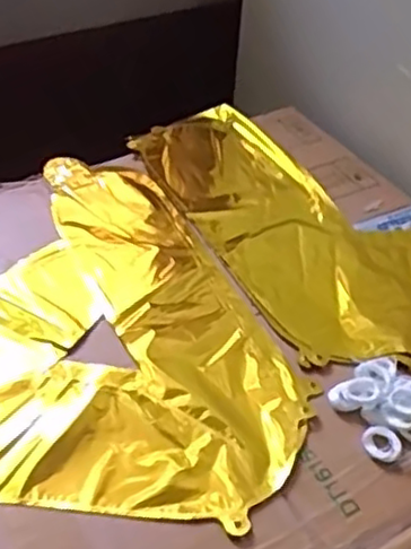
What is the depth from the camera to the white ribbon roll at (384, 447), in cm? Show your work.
Opposite edges: (362, 444), (402, 444)
Real size across the view ≈ 2.9 cm
Apparent size = 402 - 362 = 40 px
Focal length ≈ 750 px
Depth = focal length * real size / apparent size = 750 * 2.9 / 40 = 54.4 cm
